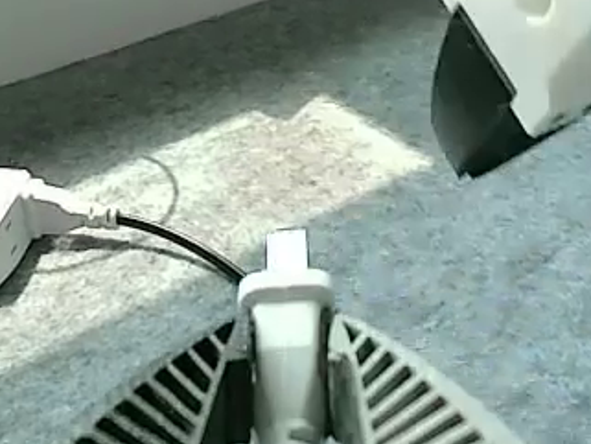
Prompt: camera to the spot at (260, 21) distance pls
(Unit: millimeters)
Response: 520mm

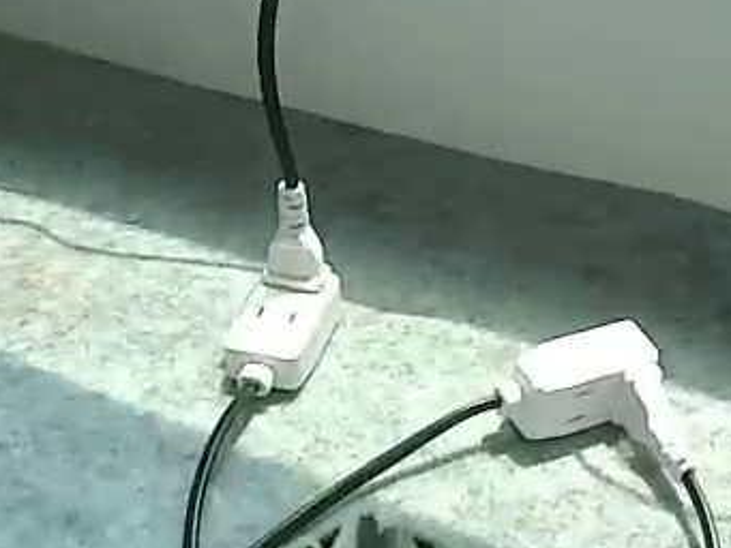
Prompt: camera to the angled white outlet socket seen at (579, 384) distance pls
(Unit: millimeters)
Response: 296mm

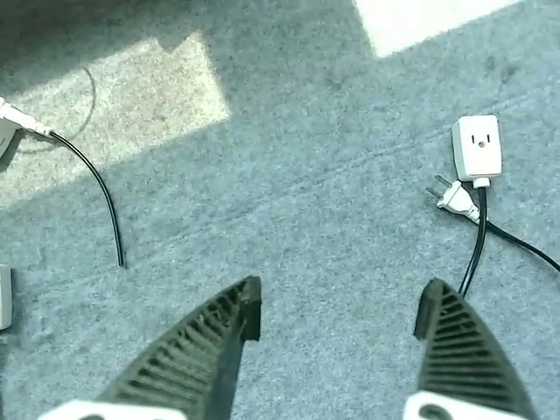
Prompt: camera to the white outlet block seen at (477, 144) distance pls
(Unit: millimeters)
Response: 306mm

